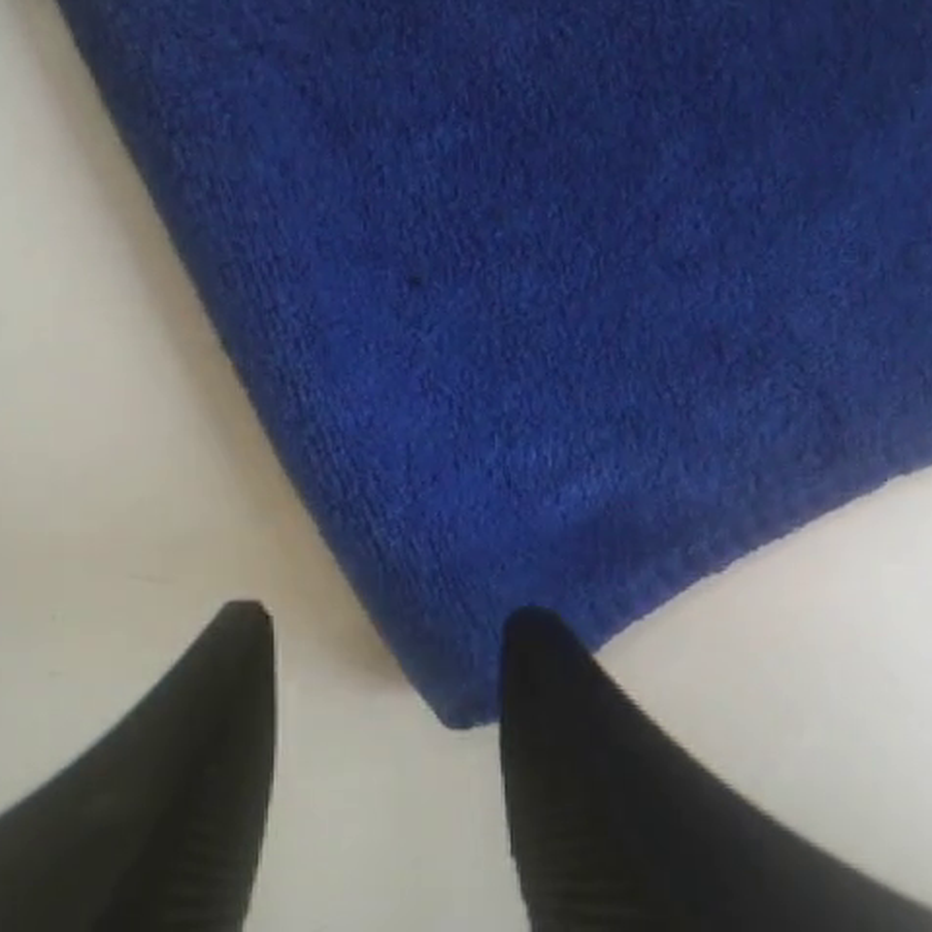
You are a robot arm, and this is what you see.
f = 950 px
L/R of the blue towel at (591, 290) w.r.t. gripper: right
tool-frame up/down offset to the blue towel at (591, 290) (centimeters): 3.9 up
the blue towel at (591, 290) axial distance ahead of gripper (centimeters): 4.9
